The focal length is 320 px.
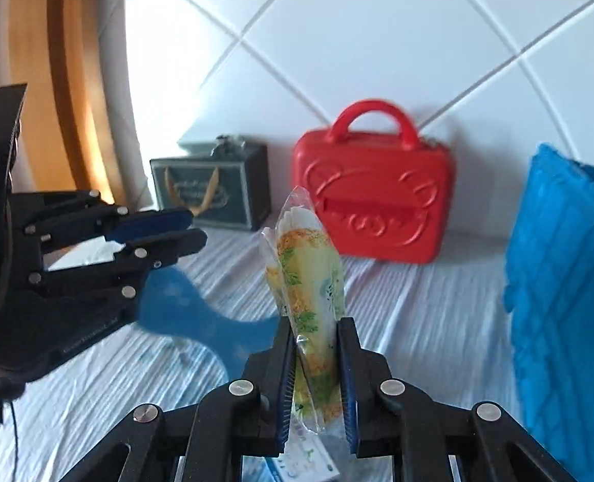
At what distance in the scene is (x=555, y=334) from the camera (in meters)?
0.222

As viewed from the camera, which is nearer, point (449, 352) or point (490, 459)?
point (490, 459)

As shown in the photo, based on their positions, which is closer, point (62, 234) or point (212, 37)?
point (62, 234)

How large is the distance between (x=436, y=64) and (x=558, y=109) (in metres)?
0.301

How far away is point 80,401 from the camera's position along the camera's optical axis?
0.357 m

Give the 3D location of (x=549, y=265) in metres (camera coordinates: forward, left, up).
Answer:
(0.263, -0.275, -0.026)

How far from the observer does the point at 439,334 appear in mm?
456

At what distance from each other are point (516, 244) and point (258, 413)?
1.507 ft

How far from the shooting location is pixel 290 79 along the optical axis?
2.061ft

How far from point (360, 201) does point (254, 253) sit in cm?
25.6

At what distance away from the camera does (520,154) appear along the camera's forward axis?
1.817 ft

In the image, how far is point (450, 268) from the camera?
0.589 metres

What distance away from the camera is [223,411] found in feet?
0.212

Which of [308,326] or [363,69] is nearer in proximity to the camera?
[308,326]

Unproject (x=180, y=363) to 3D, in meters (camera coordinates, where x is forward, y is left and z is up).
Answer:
(0.436, 0.181, -0.186)

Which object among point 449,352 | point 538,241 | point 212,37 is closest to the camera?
point 538,241

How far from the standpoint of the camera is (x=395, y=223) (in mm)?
544

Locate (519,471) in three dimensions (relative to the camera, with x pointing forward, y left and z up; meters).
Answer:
(0.041, -0.047, -0.050)

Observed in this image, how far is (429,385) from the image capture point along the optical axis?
1.248ft

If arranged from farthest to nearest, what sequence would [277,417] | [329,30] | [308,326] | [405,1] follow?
[329,30]
[405,1]
[308,326]
[277,417]

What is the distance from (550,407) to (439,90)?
592mm

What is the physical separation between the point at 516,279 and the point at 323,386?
393 millimetres

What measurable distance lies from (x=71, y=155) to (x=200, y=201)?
19.14 inches
